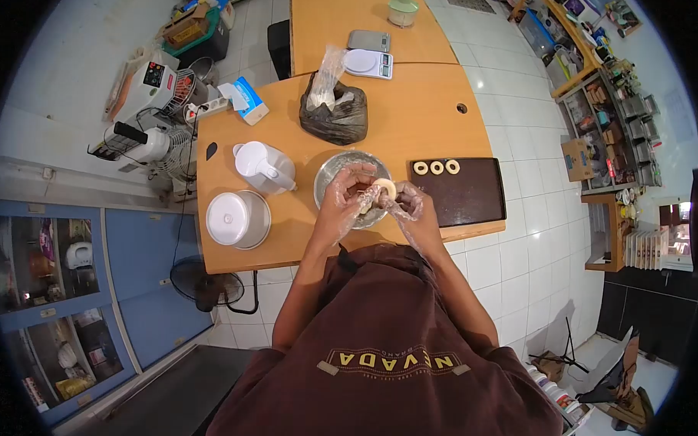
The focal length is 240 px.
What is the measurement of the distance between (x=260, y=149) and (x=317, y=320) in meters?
0.473

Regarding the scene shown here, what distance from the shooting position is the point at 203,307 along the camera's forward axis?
3.639ft

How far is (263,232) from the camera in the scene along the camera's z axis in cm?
77.3

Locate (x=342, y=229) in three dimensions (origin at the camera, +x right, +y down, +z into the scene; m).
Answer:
(-0.010, 0.017, 0.360)

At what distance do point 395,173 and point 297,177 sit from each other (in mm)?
339

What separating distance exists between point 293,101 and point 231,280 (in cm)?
113.6

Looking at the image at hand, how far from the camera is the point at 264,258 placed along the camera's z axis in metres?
0.790

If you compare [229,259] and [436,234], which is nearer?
[436,234]

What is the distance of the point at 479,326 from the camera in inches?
13.44

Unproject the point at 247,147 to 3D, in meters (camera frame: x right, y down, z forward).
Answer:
(-0.283, -0.200, 0.600)

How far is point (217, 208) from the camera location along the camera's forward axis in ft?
2.209

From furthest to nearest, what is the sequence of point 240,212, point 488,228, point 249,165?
point 488,228 → point 240,212 → point 249,165

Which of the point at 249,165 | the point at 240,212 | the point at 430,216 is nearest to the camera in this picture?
the point at 430,216

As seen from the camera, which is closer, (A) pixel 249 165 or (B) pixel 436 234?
(B) pixel 436 234

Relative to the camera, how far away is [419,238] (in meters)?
0.355

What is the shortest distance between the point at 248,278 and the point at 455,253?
1.408 metres

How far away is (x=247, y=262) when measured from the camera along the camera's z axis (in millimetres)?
795

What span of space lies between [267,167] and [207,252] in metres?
0.481

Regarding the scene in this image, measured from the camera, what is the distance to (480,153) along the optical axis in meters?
0.774

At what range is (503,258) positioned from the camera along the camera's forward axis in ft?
4.725

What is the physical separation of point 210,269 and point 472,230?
39.99 inches

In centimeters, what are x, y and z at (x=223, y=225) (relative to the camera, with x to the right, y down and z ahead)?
(-40.1, 2.1, 67.7)

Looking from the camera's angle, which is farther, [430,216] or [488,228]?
[488,228]
